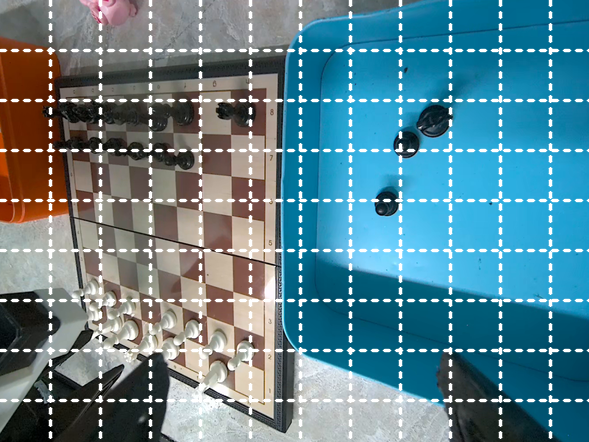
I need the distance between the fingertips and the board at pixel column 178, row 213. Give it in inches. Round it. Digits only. 8
